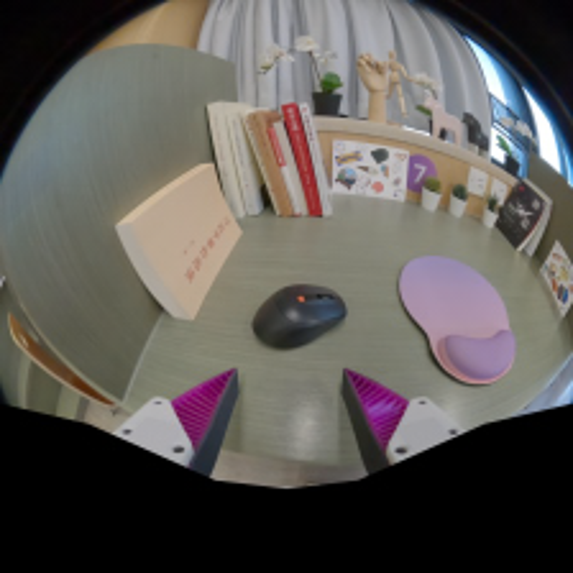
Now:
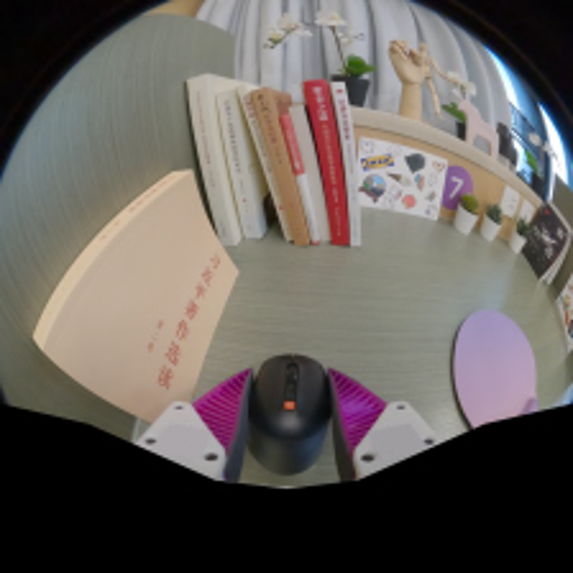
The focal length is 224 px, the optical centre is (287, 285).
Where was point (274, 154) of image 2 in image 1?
[265, 154]
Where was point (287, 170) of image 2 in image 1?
[274, 164]
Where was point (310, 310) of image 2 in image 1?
[289, 250]
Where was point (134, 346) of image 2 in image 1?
[176, 247]
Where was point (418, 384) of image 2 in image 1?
[366, 292]
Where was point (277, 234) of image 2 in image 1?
[270, 211]
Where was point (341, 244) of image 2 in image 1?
[316, 215]
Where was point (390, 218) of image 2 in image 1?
[360, 200]
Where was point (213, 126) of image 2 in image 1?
[225, 136]
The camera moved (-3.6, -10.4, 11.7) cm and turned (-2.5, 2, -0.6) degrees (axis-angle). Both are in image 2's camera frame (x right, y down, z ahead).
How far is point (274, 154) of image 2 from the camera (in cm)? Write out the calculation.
In image 1: (265, 154)
Lens distortion: too large to triangulate
Depth ≈ 24.2 cm
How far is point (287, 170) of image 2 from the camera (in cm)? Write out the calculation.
In image 1: (274, 164)
Lens distortion: too large to triangulate
Depth ≈ 25.6 cm
